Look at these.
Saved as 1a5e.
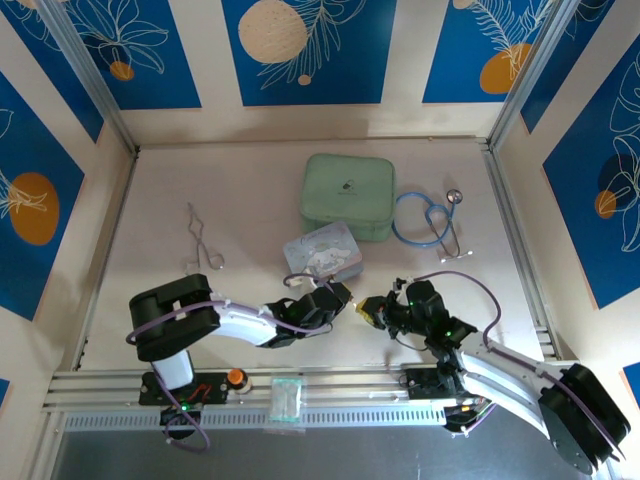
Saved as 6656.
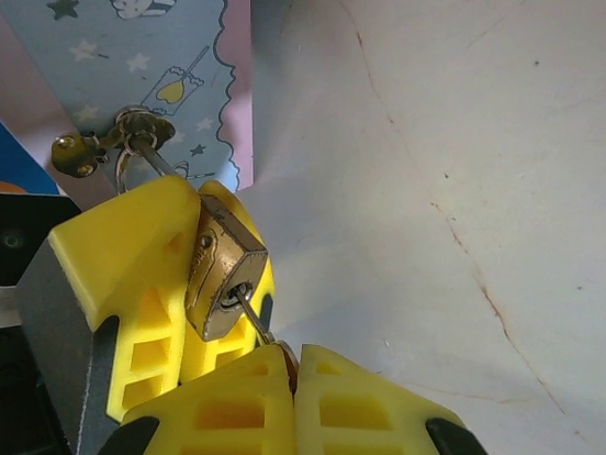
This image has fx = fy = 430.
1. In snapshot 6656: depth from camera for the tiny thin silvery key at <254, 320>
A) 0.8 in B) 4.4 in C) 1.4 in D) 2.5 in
B) 4.4 in
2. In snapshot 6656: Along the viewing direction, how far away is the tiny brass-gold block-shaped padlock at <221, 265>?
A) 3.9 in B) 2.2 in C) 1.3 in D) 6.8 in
A) 3.9 in
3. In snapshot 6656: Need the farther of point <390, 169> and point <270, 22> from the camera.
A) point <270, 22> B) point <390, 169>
A) point <270, 22>
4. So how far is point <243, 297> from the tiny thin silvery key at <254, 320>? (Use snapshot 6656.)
0.4 in
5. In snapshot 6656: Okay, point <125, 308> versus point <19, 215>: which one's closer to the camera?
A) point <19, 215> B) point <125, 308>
B) point <125, 308>
